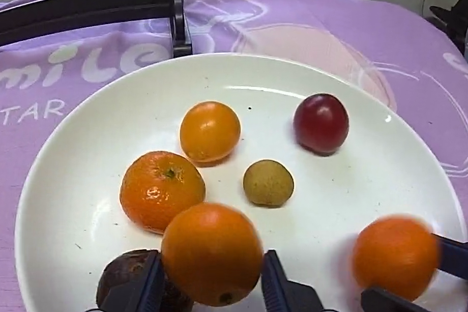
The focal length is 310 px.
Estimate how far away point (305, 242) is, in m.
0.167
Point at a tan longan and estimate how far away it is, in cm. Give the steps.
Location: (268, 182)
Opposite edges: (242, 184), (294, 184)
Apparent size = 294 - 242 = 52 px
Actual size ~ 2.9 cm
Distance from the camera = focal length * actual size / apparent size = 310 * 2.9 / 52 = 17.3 cm
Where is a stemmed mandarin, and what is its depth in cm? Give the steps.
Location: (162, 190)
Opposite edges: (126, 215), (191, 163)
Apparent size = sqrt((191 - 126)**2 + (215 - 163)**2) = 83 px
Actual size ~ 4.2 cm
Distance from the camera = focal length * actual size / apparent size = 310 * 4.2 / 83 = 15.7 cm
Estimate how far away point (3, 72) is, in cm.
25.8
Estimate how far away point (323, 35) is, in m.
0.296
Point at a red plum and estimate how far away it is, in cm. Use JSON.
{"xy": [321, 122], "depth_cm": 18.6}
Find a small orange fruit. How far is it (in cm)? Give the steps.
Location: (209, 132)
Opposite edges: (187, 111), (230, 153)
Apparent size = sqrt((230 - 187)**2 + (153 - 111)**2) = 60 px
Actual size ~ 3.5 cm
Distance from the camera = focal length * actual size / apparent size = 310 * 3.5 / 60 = 18.1 cm
